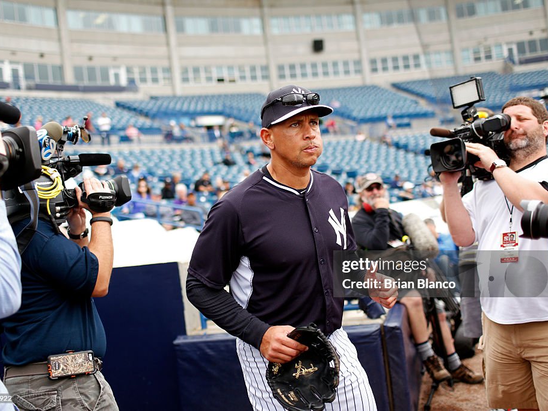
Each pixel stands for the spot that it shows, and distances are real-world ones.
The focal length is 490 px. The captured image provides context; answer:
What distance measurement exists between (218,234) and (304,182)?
1.71 ft

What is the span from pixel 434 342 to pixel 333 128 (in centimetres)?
2309

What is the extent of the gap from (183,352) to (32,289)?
1.56 m

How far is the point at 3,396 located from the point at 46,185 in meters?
1.11

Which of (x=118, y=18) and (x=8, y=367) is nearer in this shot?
(x=8, y=367)

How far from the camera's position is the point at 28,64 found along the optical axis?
27.6 m

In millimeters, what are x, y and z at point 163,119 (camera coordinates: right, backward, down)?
(-5915, -26224, -4623)

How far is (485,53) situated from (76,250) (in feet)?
10.0

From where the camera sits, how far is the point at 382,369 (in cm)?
340

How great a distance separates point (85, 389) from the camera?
2248 mm

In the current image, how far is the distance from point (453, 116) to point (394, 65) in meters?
34.4

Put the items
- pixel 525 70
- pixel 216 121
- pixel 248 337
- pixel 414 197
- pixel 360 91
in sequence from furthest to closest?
pixel 360 91 → pixel 216 121 → pixel 414 197 → pixel 525 70 → pixel 248 337

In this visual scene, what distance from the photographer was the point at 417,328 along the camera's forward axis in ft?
14.0

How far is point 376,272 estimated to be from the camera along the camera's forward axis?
2376 millimetres

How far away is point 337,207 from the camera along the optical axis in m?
2.49

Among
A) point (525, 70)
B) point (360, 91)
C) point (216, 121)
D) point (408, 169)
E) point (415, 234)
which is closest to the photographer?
point (525, 70)

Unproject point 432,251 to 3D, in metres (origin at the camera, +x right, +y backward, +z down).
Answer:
(1.34, -4.14, 0.39)

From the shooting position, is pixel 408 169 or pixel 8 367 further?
pixel 408 169

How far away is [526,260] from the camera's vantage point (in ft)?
8.47

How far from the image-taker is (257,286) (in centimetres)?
226

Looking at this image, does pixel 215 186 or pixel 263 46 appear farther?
pixel 263 46

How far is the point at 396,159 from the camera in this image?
2117 centimetres

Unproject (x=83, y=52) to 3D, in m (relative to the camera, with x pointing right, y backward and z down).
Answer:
(-11.50, -29.42, -9.25)
